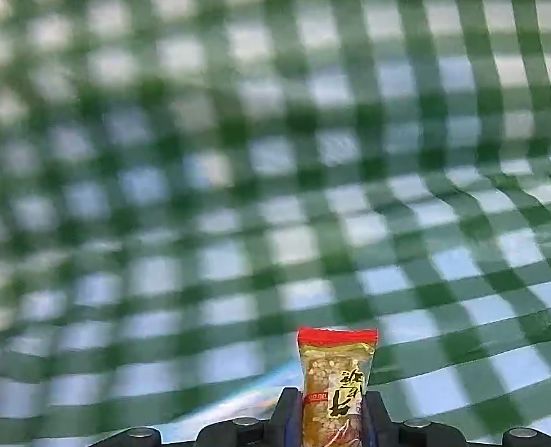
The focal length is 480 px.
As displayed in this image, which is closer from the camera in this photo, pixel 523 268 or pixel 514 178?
pixel 523 268

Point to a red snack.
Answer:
(336,411)

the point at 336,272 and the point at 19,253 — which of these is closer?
the point at 336,272

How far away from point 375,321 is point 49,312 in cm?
28.0

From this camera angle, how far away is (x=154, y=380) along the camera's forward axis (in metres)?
0.305

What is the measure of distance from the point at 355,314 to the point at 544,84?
312 millimetres

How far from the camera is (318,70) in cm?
41.5

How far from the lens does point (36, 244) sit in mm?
442

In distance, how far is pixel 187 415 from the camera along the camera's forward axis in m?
0.275

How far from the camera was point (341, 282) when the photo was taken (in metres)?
0.363

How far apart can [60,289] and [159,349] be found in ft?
0.481

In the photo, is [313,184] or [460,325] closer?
[460,325]

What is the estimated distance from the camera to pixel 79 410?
29.0 cm

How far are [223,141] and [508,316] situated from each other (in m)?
0.279

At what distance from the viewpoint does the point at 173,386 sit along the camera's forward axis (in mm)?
298

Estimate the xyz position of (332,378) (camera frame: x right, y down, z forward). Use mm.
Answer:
(17, 48, 144)

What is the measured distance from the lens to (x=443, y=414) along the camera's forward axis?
0.246 metres

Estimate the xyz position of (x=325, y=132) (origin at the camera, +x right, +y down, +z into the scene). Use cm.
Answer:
(4.4, -8.3, 43.1)
